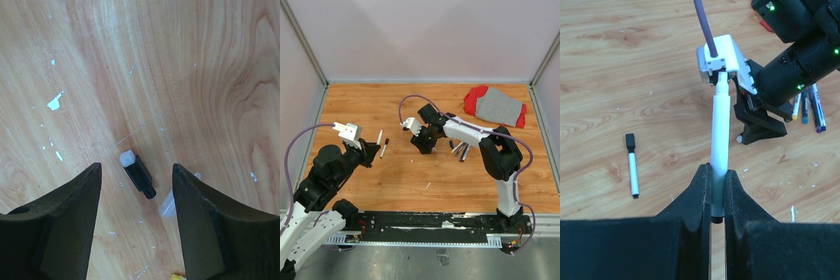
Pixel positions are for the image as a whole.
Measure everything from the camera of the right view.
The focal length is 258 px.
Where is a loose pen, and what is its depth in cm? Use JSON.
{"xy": [633, 171], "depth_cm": 38.9}
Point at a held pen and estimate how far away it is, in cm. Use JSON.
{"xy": [719, 132], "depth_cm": 13.3}
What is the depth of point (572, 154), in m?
0.39
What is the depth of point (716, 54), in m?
0.28
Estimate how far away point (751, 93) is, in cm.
31.9
